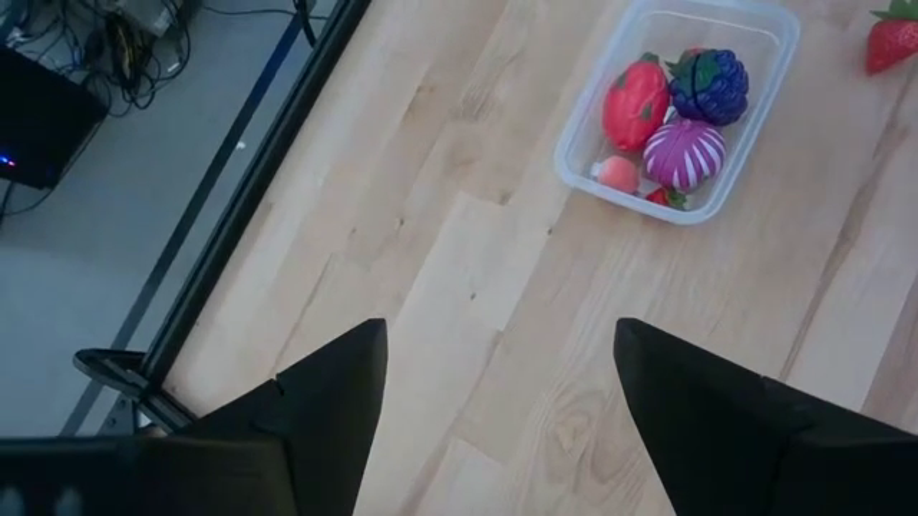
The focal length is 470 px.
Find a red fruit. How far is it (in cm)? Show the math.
Location: (636, 105)
Edge pixels: (610, 137), (663, 71)
Apparent span = √((663 - 610)² + (137 - 71)²) = 85 px
Real span ≈ 6.2 cm
Distance = focal length · real span / apparent span = 470 · 6.2 / 85 = 34.3 cm
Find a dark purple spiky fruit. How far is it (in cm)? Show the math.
Location: (709, 85)
Edge pixels: (669, 88), (748, 88)
Apparent span = 748 - 669 = 79 px
Real span ≈ 5.3 cm
Distance = focal length · real span / apparent span = 470 · 5.3 / 79 = 31.5 cm
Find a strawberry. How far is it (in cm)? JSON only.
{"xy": [894, 33], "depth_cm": 31.8}
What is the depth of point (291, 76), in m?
1.730
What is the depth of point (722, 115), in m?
0.328
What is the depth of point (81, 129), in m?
2.056
